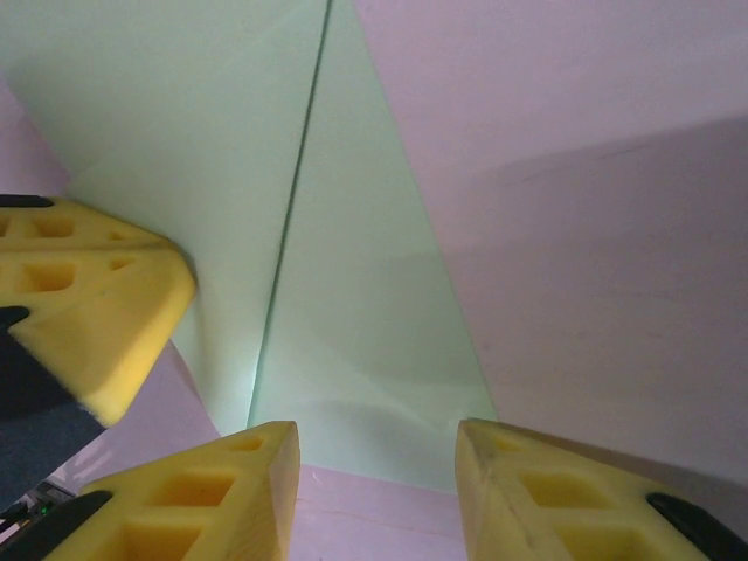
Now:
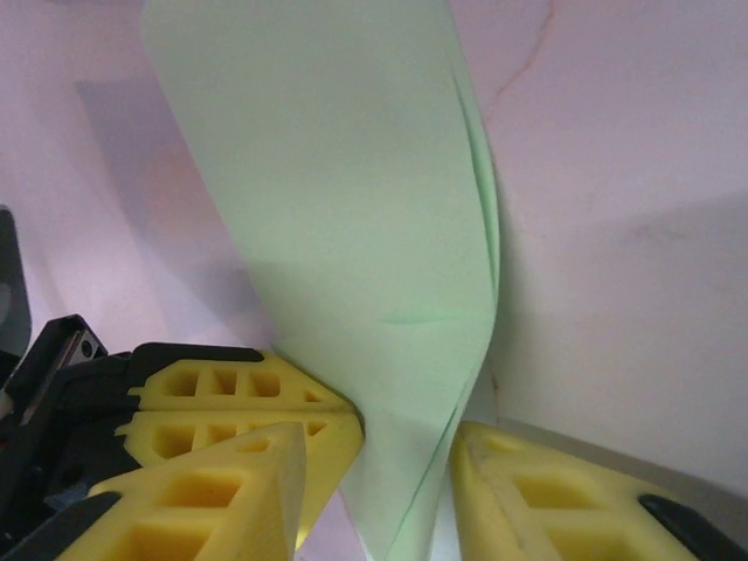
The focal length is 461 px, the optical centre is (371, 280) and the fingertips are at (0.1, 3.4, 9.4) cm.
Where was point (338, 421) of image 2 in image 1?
[152, 256]
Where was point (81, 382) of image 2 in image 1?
out of view
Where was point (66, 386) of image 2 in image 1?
out of view
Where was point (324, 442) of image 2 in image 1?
[132, 276]
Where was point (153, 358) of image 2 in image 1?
out of view
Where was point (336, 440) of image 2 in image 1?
[149, 274]
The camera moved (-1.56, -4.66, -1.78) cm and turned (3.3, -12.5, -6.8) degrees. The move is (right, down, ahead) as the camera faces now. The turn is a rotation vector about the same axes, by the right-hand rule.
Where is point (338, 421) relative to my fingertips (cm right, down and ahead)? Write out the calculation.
Match in image 1: (152, 256)
Lens distortion: small
Corrected for the turn = (152, 256) rotated by (-3.3, 12.5, 6.8) degrees = (268, 265)
Shift in y = 265 - 421 = -156 px
Pixels from centre = 265 - 280 = -15 px
Depth = (focal length * move down - pixels from centre * move ahead) / shift = (461 * (-4.66) - (-15) * (-1.78)) / (-156) = (-2148.26 - 26.7) / (-156) = -2174.96 / (-156) = 13.9 cm
Right of the camera = (x - centre x) * depth / focal length = (338 - 371) * 13.9 / 461 = -1.0 cm
Down from the camera = (y - centre y) * depth / focal length = (421 - 280) * 13.9 / 461 = 4.3 cm
From the fingertips = (right, down, depth) - fingertips = (-1.0, 4.3, 13.9) - (0.1, 3.4, 9.4) = (-1.1, 0.9, 4.5) cm
Between the fingers? no
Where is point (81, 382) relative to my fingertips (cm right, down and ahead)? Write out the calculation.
Match in image 1: out of view, so can't triangulate
Depth by eye ~ 13.0 cm
Right of the camera = (x - centre x) * depth / focal length = (81 - 371) * 13.0 / 461 = -8.2 cm
Down from the camera = (y - centre y) * depth / focal length = (382 - 280) * 13.0 / 461 = 2.9 cm
From the fingertips = (right, down, depth) - fingertips = (-8.2, 2.9, 13.0) - (0.1, 3.4, 9.4) = (-8.3, -0.5, 3.6) cm
Between the fingers? no
